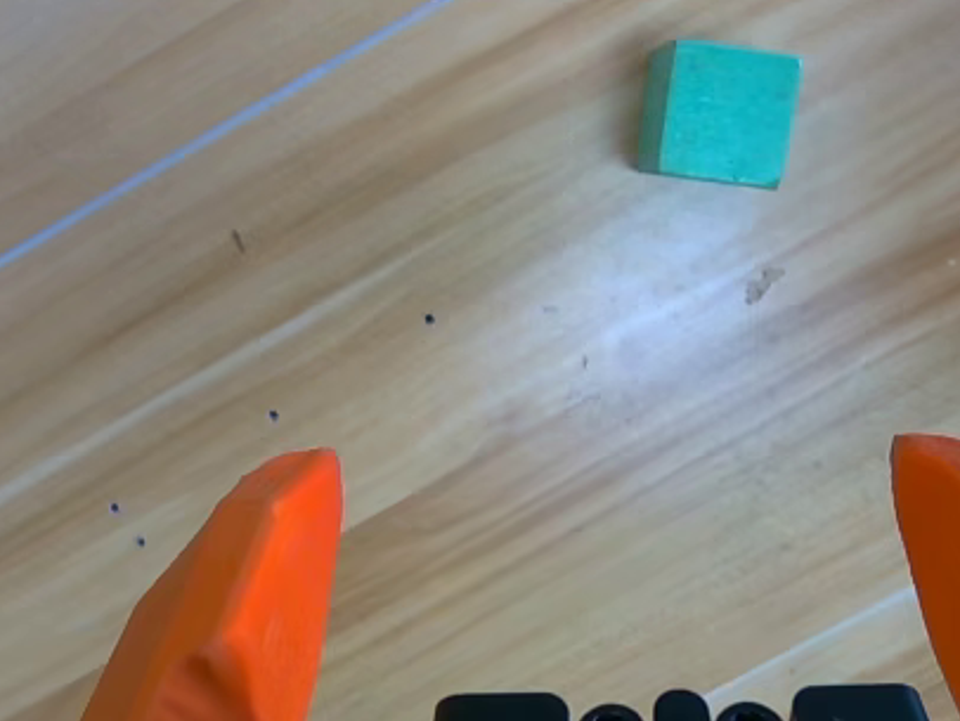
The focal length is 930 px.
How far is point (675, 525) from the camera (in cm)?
36.8
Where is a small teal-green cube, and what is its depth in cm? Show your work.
Location: (717, 114)
Edge pixels: (706, 180), (728, 45)
Apparent span = sqrt((728 - 706)^2 + (180 - 45)^2) = 137 px
Physical span ≈ 4.0 cm
Depth = focal length * physical span / apparent span = 930 * 4.0 / 137 = 27.2 cm
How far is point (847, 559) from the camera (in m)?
0.379
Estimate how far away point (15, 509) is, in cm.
33.9
